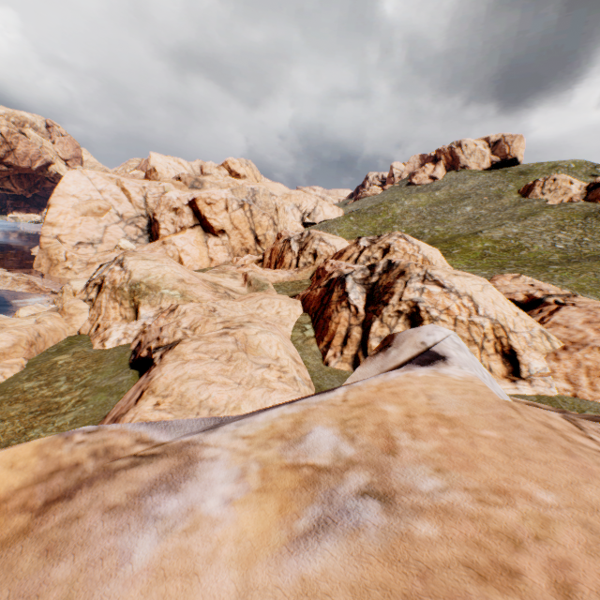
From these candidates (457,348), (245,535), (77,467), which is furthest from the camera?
(457,348)

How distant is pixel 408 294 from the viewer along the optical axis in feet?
58.9

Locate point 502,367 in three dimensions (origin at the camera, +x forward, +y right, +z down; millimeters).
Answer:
(15891, 10751, 3600)

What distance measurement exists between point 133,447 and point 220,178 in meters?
82.3

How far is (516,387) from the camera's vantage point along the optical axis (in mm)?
14516

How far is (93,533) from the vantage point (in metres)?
2.43

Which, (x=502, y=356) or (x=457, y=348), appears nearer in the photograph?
(x=457, y=348)

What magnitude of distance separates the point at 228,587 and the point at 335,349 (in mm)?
16974

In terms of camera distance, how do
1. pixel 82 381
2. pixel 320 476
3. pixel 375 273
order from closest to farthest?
pixel 320 476, pixel 82 381, pixel 375 273

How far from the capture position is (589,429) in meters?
3.57

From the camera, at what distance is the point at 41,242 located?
177 ft

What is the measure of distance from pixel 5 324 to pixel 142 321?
421 inches

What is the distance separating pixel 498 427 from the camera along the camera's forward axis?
130 inches

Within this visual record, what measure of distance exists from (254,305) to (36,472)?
20607 mm

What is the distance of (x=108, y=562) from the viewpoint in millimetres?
2193

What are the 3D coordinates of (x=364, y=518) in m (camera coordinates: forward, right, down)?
(2.31, 0.49, 1.69)

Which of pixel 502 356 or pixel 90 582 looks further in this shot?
pixel 502 356

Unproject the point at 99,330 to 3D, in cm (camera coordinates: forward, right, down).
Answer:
(2438, -1626, 248)

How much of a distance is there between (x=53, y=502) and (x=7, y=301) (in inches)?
1854

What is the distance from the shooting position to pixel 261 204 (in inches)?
2650

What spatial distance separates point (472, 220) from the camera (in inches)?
2589

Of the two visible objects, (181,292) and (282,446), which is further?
(181,292)

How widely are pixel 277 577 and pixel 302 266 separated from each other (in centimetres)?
4540
